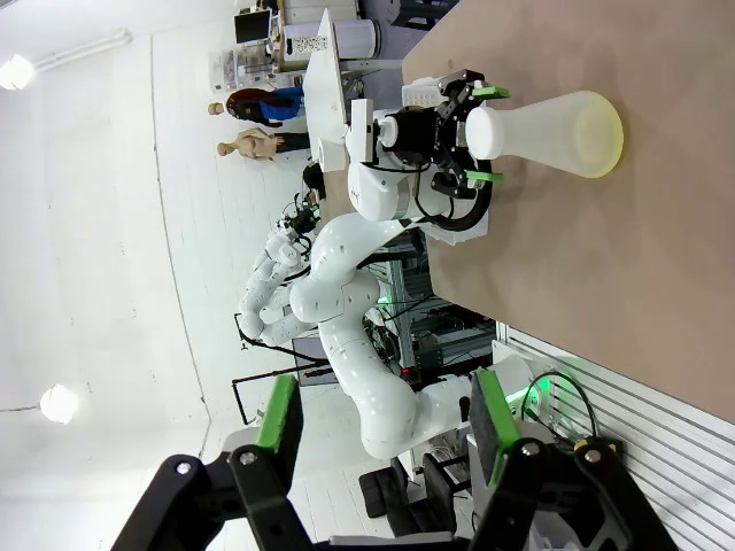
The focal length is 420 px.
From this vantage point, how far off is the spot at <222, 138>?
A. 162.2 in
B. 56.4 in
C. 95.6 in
A
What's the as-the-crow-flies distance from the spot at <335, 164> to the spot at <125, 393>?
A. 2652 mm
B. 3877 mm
B
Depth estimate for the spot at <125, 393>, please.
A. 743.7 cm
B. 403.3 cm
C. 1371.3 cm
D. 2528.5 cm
B
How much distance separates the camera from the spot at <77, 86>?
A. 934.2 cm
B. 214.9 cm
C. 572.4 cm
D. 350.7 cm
D
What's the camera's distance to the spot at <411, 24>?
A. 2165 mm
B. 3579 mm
A
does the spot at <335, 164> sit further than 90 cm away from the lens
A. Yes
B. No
A
